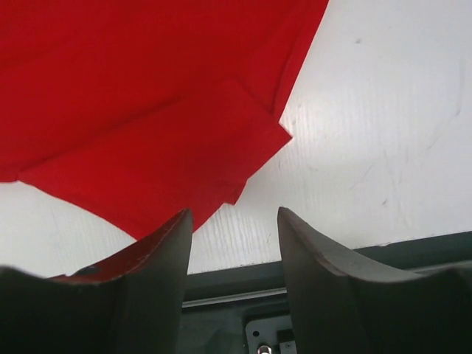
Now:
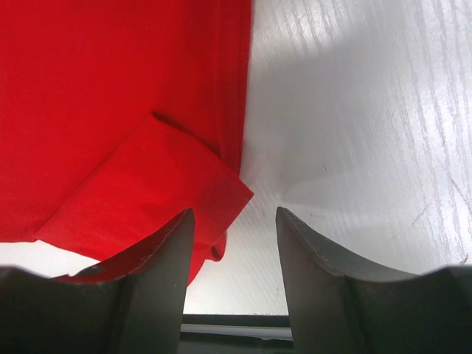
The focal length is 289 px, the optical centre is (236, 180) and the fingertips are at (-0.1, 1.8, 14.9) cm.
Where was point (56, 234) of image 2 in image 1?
[48, 179]
